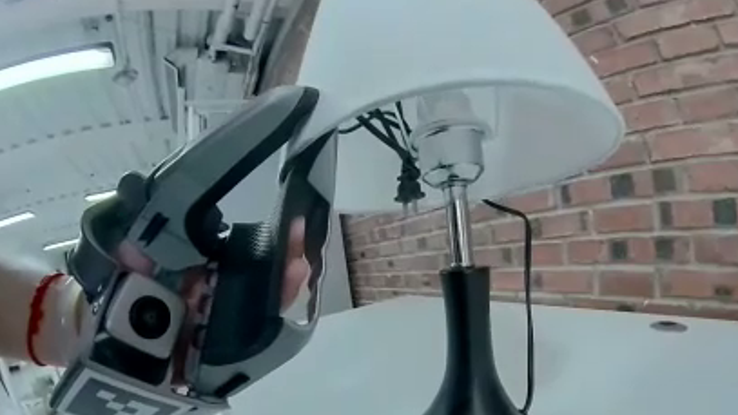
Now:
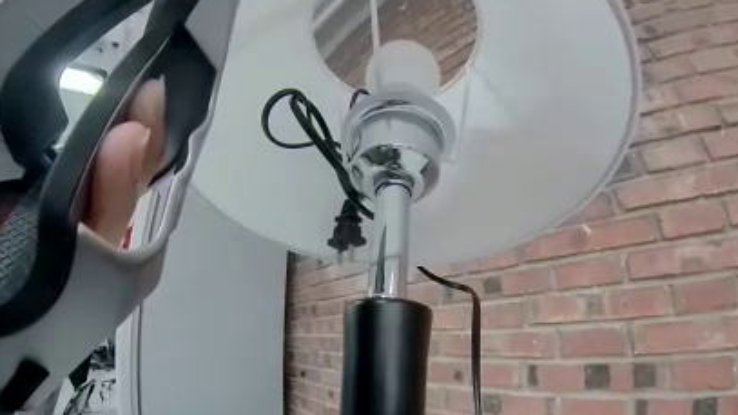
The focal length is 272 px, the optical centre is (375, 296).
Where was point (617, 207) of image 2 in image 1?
[618, 38]
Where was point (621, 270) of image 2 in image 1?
[629, 90]
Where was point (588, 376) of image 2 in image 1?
[613, 185]
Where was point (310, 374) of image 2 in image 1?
[370, 252]
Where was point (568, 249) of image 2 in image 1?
hidden
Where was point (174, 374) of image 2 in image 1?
hidden
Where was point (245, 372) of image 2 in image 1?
hidden
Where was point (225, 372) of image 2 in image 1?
hidden
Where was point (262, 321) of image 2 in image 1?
hidden
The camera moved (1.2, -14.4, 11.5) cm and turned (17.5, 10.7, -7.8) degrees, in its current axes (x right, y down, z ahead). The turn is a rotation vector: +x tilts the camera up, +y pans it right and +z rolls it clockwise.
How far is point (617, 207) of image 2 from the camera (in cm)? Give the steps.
In image 1: (618, 38)
Lens distortion: too large to triangulate
Depth by eye ≈ 36.4 cm
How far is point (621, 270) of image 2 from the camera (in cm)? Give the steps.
In image 1: (629, 90)
Lens distortion: too large to triangulate
Depth by eye ≈ 35.9 cm
